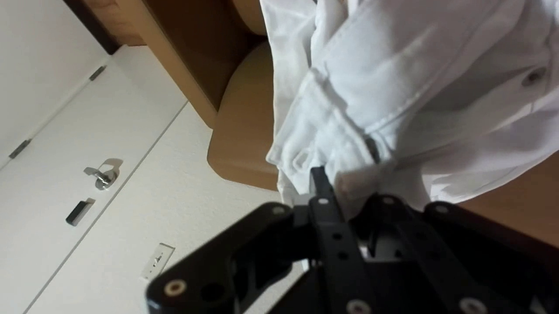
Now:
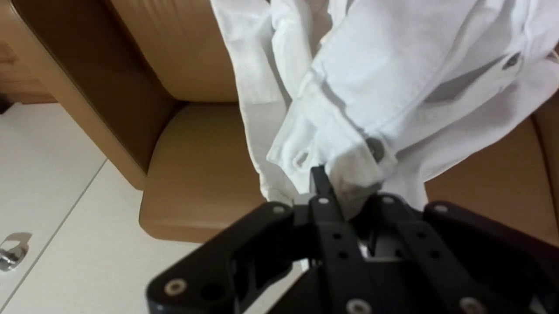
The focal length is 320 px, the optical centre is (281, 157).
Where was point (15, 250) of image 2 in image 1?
[109, 173]
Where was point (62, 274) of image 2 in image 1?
[141, 200]
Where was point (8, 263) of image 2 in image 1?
[103, 183]
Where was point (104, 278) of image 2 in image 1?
[174, 210]
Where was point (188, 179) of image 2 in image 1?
[256, 119]
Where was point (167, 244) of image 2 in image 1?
[230, 185]
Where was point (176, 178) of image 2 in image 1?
[244, 117]
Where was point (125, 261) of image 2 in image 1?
[193, 196]
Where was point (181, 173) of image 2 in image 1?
[249, 112]
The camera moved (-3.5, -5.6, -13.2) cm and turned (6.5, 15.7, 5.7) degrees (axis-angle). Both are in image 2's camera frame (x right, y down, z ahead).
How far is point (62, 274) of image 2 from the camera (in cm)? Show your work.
Match in image 1: (141, 200)
Lens distortion: small
Corrected for the turn = (141, 200) rotated by (-6.5, -15.7, -5.7) degrees = (21, 271)
Disparity in x = 21 − 62 = -41 px
Pixels from centre = 21 − 281 = -260 px
Depth = (focal length × move right − pixels from centre × move ahead) / disparity = (320 × (-3.5) − (-260) × (-13.2)) / (-41) = (-1120 − 3432) / (-41) = -4552 / (-41) = 111.0 cm
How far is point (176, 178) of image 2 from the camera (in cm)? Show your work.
Match in image 1: (244, 117)
Lens distortion: small
Corrected for the turn = (244, 117) rotated by (-6.5, -15.7, -5.7) degrees = (148, 161)
Disparity in x = 148 − 176 = -28 px
Pixels from centre = 148 − 281 = -133 px
Depth = (focal length × move right − pixels from centre × move ahead) / disparity = (320 × (-3.5) − (-133) × (-13.2)) / (-28) = (-1120 − 1755.6) / (-28) = -2875.6 / (-28) = 102.7 cm
